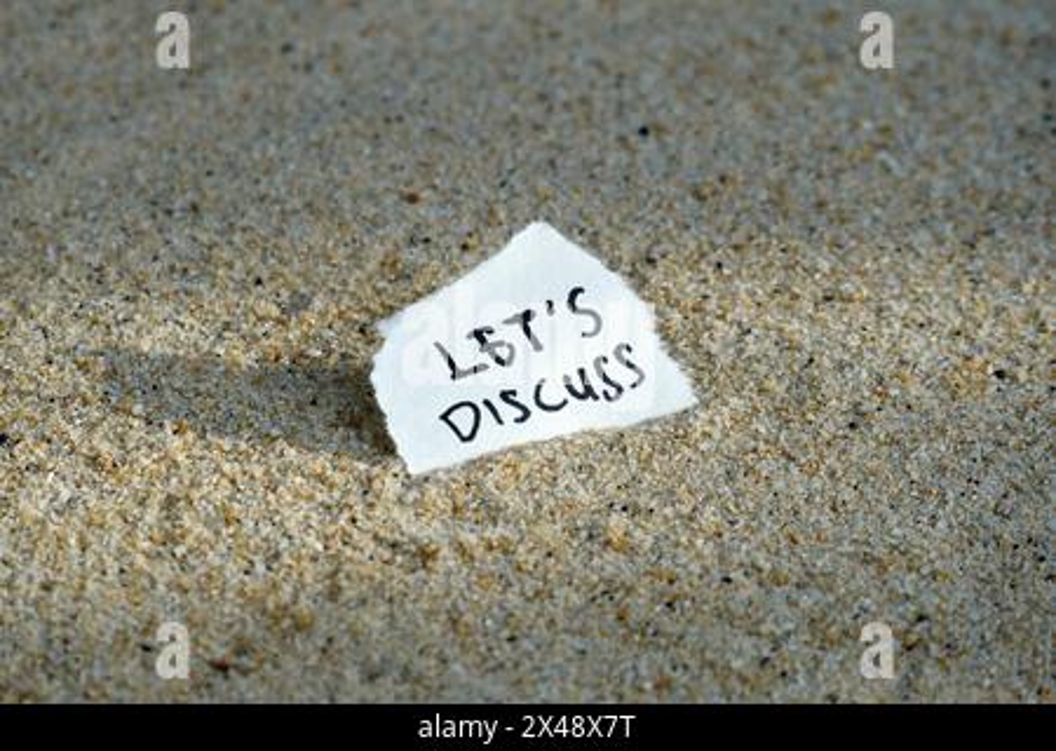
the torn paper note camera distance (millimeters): 413
